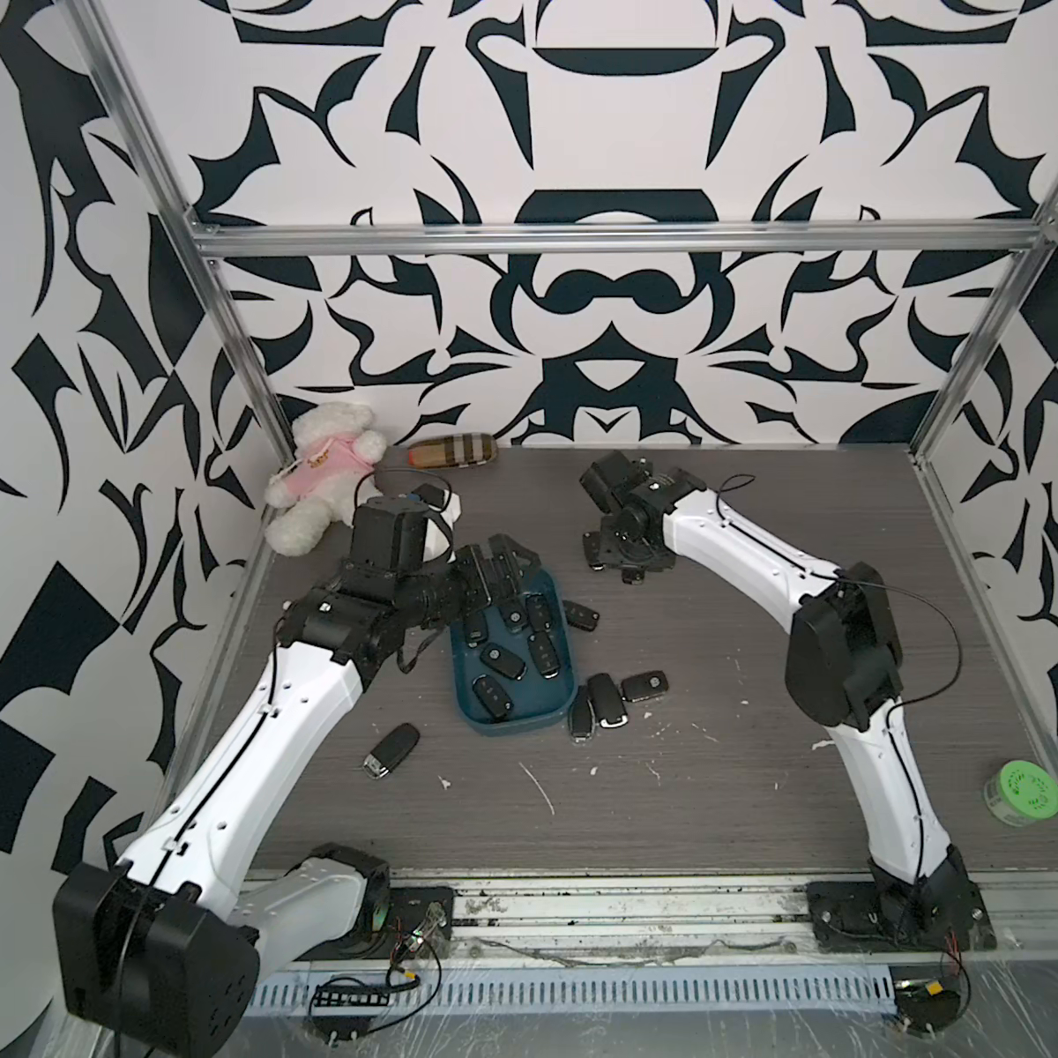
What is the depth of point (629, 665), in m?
0.956
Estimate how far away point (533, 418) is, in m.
1.211
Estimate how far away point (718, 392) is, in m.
1.174
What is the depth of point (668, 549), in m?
0.713
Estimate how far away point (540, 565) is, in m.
0.743
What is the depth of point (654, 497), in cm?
70.0
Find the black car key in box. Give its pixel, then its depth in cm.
(540, 622), 98.0 cm
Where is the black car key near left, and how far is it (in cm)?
(398, 748), 87.0 cm
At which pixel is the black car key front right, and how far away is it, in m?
(651, 685), 0.924 m
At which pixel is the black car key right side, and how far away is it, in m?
(543, 644), 0.960 m
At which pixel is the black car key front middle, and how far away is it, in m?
(611, 711), 0.902 m
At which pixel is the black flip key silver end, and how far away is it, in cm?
(581, 723), 89.5 cm
